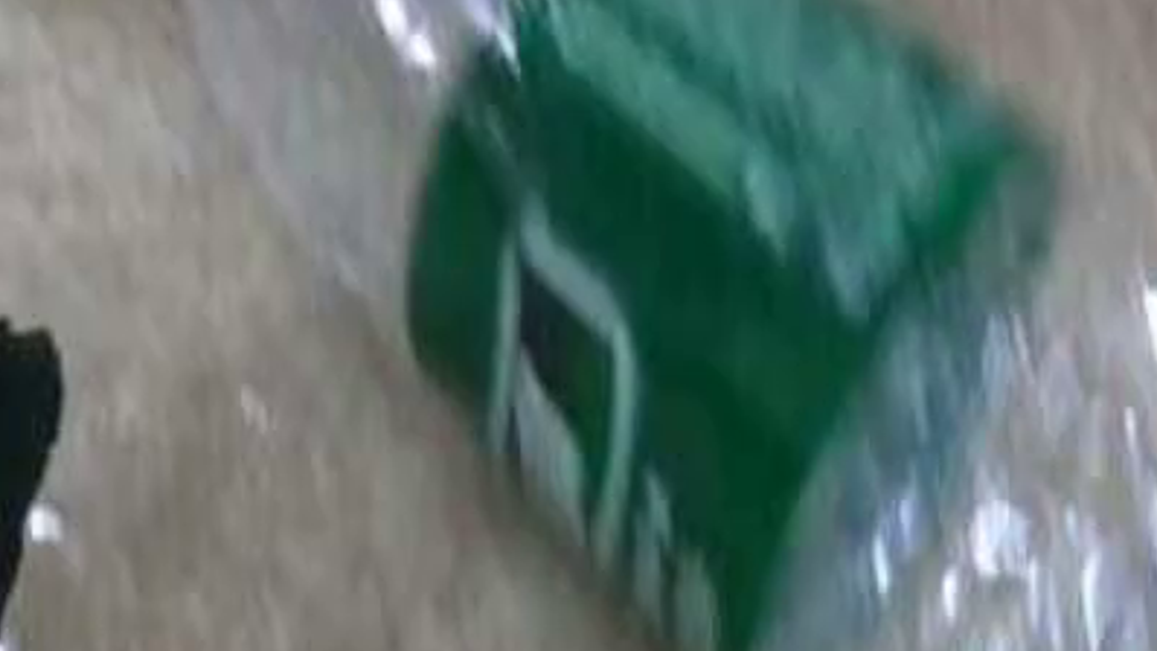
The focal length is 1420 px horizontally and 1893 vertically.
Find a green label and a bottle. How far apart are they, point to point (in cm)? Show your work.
Green label: at (710, 170), depth ≈ 15.7 cm
Bottle: at (777, 300), depth ≈ 15.2 cm
Offset in the image plane ≈ 1.3 cm
Depth offset = 15.7 − 15.2 = 0.5 cm
Straight-line distance = √(offset in the image plane² + depth offset²) = √(1.3² + 0.5²) = 1.4 cm
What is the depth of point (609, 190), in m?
0.162
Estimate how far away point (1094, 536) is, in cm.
20.4
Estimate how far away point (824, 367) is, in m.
0.150
